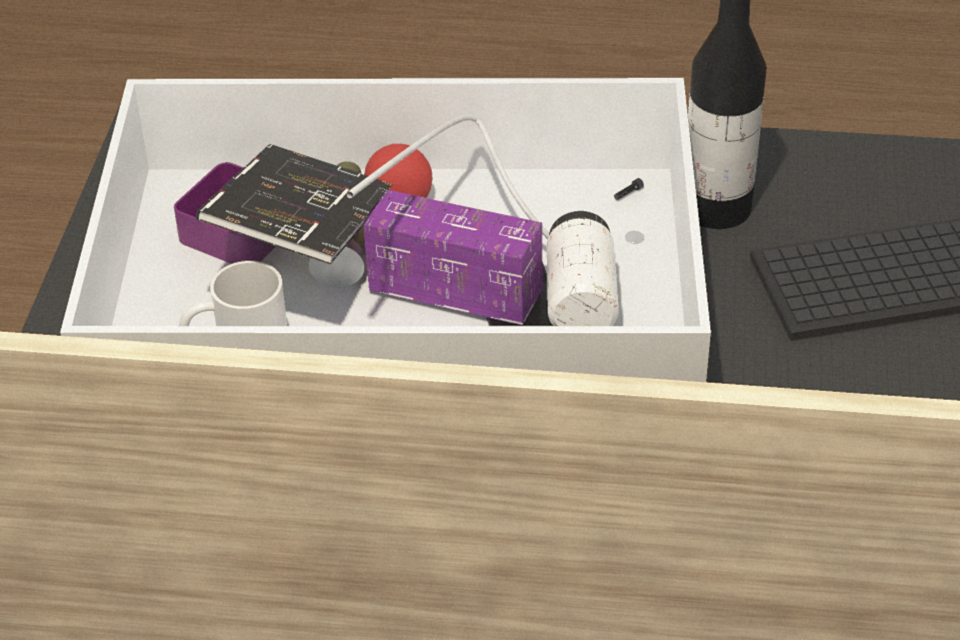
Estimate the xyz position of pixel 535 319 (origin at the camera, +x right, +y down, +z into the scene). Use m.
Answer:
(0.056, -0.001, 1.900)

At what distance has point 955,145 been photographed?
2.117 m

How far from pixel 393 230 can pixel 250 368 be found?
44.7 cm

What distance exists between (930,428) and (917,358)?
467 mm

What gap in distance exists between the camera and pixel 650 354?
1.742m

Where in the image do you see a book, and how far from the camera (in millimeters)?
[294, 203], 1865 millimeters

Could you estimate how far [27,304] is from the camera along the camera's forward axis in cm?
312.2

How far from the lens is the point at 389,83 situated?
2.017 m

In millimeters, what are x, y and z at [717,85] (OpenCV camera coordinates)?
(240, -236, 1892)

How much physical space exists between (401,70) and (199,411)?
2.176 metres

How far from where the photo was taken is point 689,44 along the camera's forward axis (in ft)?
11.964

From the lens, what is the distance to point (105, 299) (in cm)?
188.4

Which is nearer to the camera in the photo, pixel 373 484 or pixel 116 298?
pixel 373 484

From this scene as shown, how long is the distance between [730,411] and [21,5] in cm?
270.2

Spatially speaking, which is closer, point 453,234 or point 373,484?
point 373,484

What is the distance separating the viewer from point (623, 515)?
1.518 m

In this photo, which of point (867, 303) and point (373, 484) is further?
point (867, 303)

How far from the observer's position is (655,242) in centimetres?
199.7

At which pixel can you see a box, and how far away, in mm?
(454, 256), 1864 mm
